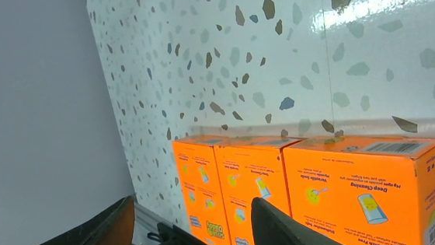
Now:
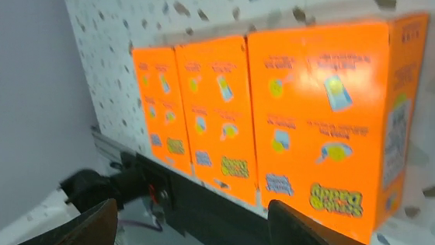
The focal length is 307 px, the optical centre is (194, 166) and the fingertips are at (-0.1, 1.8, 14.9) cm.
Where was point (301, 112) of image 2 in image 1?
[338, 220]
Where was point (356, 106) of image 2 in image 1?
[391, 222]
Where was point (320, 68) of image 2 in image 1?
[353, 185]
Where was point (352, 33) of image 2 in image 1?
[380, 163]
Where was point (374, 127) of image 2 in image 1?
[411, 243]
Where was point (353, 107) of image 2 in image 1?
[389, 223]
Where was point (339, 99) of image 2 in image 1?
[374, 214]
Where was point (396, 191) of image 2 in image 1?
out of view
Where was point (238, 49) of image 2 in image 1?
[274, 158]
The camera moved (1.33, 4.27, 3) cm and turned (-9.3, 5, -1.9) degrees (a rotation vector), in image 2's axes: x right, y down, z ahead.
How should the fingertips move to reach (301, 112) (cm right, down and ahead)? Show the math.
Match in image 1: (338, 220)
Lens distortion: small
Without the rotation = (338, 220) rotated by (9.3, -5, 1.9) degrees = (304, 173)
Parallax in y = 173 − 112 = 61 px
Pixels from centre = 173 − 166 = 7 px
Depth = (focal length × move down − pixels from centre × move ahead) / parallax = (307 × 4.27 − 7 × 3) / 61 = (1310.89 − 21) / 61 = 1289.89 / 61 = 21.1 cm
Right of the camera = (x − centre x) × depth / focal length = (301 − 194) × 21.1 / 307 = 7.4 cm
Down from the camera = (y − centre y) × depth / focal length = (112 − 166) × 21.1 / 307 = -3.7 cm
Offset = (right, down, depth) − fingertips = (7.4, -3.7, 21.1) − (-0.1, 1.8, 14.9) = (7.5, -5.5, 6.2) cm
Is that point where the fingertips would close? no
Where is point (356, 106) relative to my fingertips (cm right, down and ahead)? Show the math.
Match in image 1: (391, 222)
Lens distortion: small
Without the rotation = (391, 222) rotated by (9.3, -5, 1.9) degrees = (351, 176)
Parallax in y = 176 − 106 = 70 px
Pixels from centre = 176 − 166 = 10 px
Depth = (focal length × move down − pixels from centre × move ahead) / parallax = (307 × 4.27 − 10 × 3) / 70 = (1310.89 − 30) / 70 = 1280.89 / 70 = 18.3 cm
Right of the camera = (x − centre x) × depth / focal length = (356 − 194) × 18.3 / 307 = 9.7 cm
Down from the camera = (y − centre y) × depth / focal length = (106 − 166) × 18.3 / 307 = -3.6 cm
Offset = (right, down, depth) − fingertips = (9.7, -3.6, 18.3) − (-0.1, 1.8, 14.9) = (9.8, -5.4, 3.4) cm
Is that point where the fingertips would close? no
